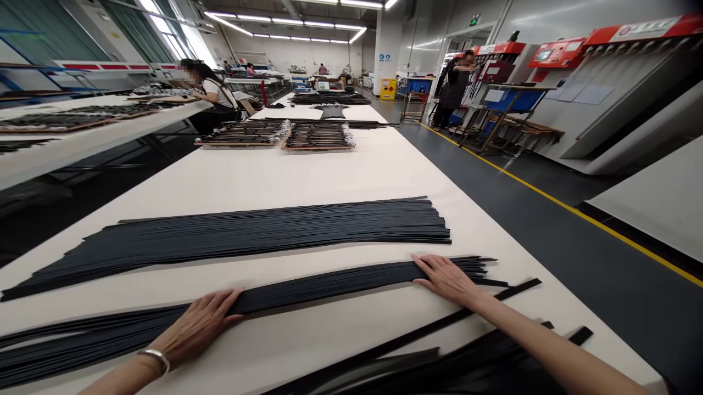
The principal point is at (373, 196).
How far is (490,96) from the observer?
2187mm

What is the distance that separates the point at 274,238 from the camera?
19.46 inches

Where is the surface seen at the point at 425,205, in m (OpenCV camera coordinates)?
(0.186, 0.041, 0.637)

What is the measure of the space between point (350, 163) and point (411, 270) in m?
0.664

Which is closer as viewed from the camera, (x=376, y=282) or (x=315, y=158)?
(x=376, y=282)

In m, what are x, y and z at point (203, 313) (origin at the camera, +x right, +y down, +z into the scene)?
(-0.306, 0.278, 0.315)

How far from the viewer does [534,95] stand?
220.9cm

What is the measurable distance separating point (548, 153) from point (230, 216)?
384.5cm

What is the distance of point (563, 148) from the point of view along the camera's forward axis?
2.475m

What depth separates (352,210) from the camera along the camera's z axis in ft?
1.915

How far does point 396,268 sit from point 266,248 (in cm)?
35.4

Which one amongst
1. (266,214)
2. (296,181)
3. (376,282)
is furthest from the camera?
(296,181)

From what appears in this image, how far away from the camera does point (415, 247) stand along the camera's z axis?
48.0 cm

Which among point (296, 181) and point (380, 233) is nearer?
point (380, 233)

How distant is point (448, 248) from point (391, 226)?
17.7 centimetres

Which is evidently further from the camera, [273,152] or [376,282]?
[273,152]

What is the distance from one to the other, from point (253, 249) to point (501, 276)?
640 millimetres

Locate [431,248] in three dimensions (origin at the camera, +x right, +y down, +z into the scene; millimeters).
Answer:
(158, 188, 484)

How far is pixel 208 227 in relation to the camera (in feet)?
1.552

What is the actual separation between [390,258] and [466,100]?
402.6 centimetres

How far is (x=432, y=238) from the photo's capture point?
51.2cm

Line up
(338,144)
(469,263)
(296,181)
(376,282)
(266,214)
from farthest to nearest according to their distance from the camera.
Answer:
(338,144) > (296,181) > (266,214) > (469,263) > (376,282)

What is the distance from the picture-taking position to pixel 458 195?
701 millimetres
